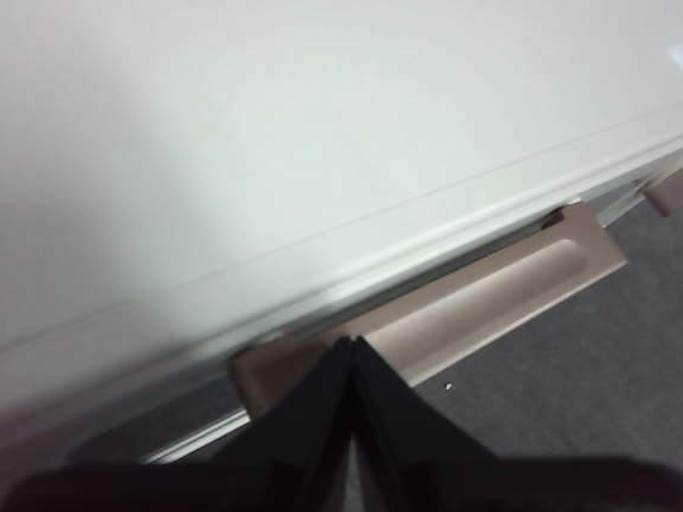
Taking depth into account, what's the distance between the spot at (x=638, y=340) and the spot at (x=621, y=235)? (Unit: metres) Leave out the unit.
0.094
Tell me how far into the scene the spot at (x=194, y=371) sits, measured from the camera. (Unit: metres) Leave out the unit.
0.131
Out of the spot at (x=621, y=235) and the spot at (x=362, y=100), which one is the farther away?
spot at (x=621, y=235)
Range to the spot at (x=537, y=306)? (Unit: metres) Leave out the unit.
0.160
